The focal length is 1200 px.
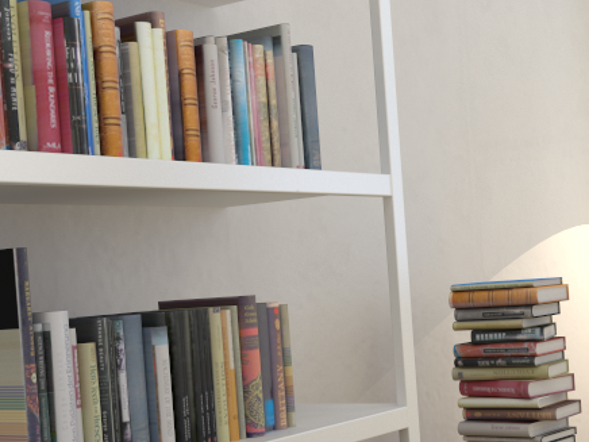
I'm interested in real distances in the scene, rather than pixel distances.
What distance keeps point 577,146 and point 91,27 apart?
2.88 m

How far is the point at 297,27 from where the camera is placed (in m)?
2.98

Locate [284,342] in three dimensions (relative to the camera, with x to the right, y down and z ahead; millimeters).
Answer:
(-18, 221, 2171)

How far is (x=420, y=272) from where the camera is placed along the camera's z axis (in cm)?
338

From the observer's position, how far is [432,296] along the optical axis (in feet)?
11.2

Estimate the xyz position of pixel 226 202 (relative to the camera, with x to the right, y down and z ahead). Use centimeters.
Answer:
(-14, -4, 252)

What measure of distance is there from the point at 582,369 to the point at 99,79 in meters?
2.88

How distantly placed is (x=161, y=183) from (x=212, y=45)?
0.32m

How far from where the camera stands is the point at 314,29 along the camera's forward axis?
9.98ft

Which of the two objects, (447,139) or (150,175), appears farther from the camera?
(447,139)

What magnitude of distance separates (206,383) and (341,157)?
123 centimetres

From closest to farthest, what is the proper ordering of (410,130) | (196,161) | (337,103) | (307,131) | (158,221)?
1. (196,161)
2. (307,131)
3. (158,221)
4. (337,103)
5. (410,130)

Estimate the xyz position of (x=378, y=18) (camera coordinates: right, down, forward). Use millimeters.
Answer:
(169, -402, 2414)

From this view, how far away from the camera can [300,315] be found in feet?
9.48

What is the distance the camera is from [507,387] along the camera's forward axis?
118 inches

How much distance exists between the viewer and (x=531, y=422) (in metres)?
2.95

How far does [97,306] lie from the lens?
234 cm

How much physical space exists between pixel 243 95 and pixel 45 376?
66 cm

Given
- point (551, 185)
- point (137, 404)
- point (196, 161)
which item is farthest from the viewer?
point (551, 185)

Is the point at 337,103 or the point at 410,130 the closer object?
the point at 337,103

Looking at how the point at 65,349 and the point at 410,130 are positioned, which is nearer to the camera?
the point at 65,349

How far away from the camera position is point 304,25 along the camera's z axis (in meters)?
3.01

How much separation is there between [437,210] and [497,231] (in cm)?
39
